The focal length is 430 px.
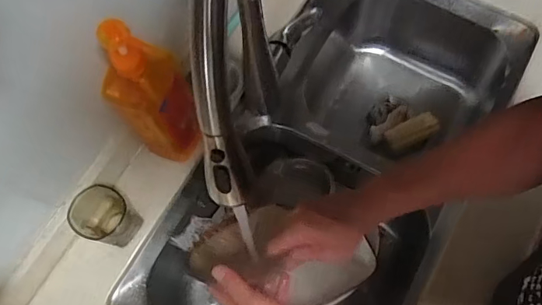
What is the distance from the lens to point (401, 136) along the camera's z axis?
2.815ft

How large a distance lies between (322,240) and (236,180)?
0.145 meters

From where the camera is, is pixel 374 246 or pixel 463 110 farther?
pixel 463 110

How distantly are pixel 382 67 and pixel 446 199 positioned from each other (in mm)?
554

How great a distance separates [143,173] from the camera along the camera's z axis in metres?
0.688

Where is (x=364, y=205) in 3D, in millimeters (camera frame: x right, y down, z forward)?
(111, 62, 497)

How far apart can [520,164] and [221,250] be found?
0.398 metres

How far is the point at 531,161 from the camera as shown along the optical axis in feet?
1.395

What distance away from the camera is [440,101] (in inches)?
36.10

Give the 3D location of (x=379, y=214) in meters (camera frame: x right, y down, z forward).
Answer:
(0.127, 0.072, 0.487)

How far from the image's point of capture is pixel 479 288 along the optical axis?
599mm

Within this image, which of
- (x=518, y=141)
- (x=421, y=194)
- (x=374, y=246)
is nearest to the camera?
(x=518, y=141)

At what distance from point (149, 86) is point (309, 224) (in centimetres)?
26.5

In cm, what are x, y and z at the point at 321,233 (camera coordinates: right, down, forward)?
(5.9, 9.3, 48.3)

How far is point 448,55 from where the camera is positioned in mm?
897

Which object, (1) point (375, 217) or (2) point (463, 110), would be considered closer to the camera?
(1) point (375, 217)

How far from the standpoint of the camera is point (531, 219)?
61.4 cm

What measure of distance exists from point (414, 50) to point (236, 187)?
0.676 m

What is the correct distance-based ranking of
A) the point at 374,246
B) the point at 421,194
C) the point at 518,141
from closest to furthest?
1. the point at 518,141
2. the point at 421,194
3. the point at 374,246

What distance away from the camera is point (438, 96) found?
0.919m

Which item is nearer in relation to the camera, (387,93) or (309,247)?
(309,247)

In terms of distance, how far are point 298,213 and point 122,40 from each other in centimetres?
26.1

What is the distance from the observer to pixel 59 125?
0.626 m
